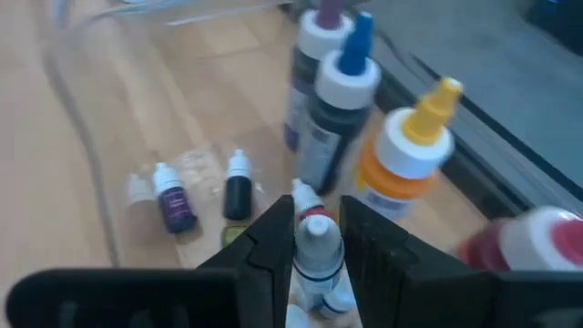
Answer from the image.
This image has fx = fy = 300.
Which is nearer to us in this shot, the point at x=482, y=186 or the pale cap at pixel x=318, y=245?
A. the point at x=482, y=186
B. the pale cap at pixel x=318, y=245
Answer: B. the pale cap at pixel x=318, y=245
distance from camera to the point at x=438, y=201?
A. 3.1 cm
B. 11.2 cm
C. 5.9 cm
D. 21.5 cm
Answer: D. 21.5 cm
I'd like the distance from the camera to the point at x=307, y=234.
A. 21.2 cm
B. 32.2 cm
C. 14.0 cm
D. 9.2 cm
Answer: D. 9.2 cm
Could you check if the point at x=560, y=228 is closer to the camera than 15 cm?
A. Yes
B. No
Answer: A. Yes
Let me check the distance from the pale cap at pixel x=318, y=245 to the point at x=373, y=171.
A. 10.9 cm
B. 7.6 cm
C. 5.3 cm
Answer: C. 5.3 cm
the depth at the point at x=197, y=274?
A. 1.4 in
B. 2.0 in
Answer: A. 1.4 in
